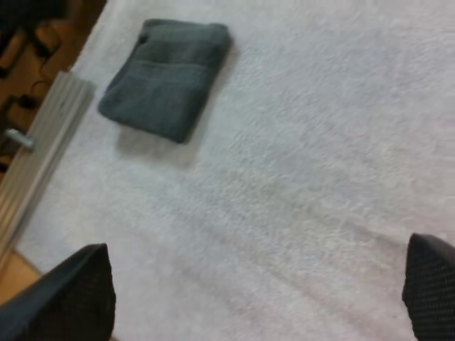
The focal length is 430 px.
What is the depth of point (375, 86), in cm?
40.7
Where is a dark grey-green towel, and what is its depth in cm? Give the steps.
Pixel: (157, 95)
Edge pixels: (141, 129), (187, 22)
Apparent size = √((187 - 141)² + (129 - 22)²) = 116 px
Actual size ≈ 14.6 cm
Depth = focal length × actual size / apparent size = 430 × 14.6 / 116 = 54.1 cm
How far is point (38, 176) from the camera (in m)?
0.623
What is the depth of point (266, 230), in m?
0.420
